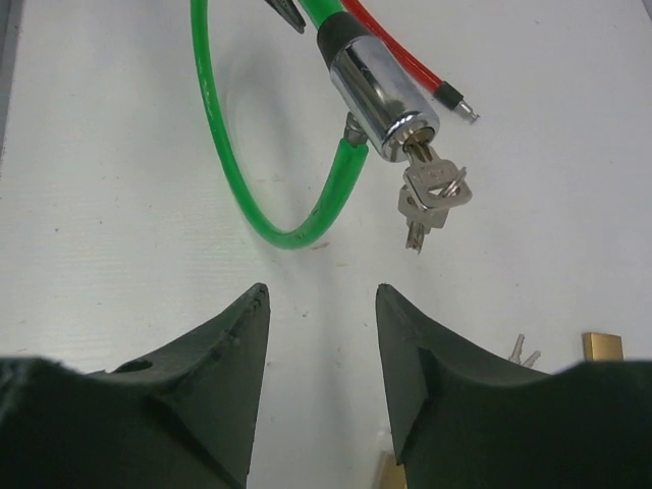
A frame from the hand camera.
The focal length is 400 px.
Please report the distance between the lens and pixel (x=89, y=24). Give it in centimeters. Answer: 34.1 centimeters
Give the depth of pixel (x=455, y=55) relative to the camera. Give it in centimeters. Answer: 41.6 centimeters
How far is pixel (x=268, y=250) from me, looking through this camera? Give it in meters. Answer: 0.307 meters
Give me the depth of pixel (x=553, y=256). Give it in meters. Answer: 0.357 meters
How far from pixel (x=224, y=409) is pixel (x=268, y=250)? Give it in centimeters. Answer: 22.6 centimeters
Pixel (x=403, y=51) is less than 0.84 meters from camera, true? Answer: yes
